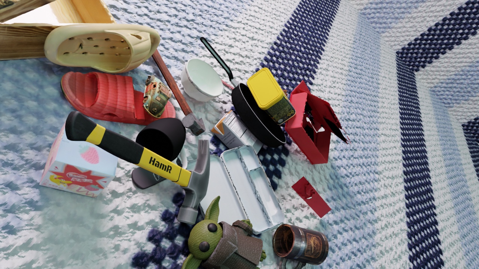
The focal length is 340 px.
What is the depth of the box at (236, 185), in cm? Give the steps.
Edge pixels: (253, 149), (253, 233)
Real span parallel to the image plane ≈ 19.0 cm
Span in the image = 233 - 149 = 84 px
Depth = focal length * real span / span in the image = 340 * 19.0 / 84 = 76.9 cm
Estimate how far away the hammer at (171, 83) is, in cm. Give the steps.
Edge pixels: (151, 56), (201, 133)
Real span parallel to the image plane ≈ 21.9 cm
Span in the image = sqrt((201 - 151)^2 + (133 - 56)^2) = 92 px
Depth = focal length * real span / span in the image = 340 * 21.9 / 92 = 80.9 cm
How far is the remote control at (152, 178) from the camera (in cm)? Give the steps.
Edge pixels: (131, 178), (182, 166)
Real span parallel to the image plane ≈ 10.7 cm
Span in the image = sqrt((182 - 131)^2 + (178 - 166)^2) = 52 px
Depth = focal length * real span / span in the image = 340 * 10.7 / 52 = 70.0 cm
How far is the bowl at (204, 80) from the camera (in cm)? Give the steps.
Edge pixels: (200, 59), (200, 101)
Real span parallel to the image plane ≈ 10.7 cm
Span in the image = 101 - 59 = 42 px
Depth = focal length * real span / span in the image = 340 * 10.7 / 42 = 86.6 cm
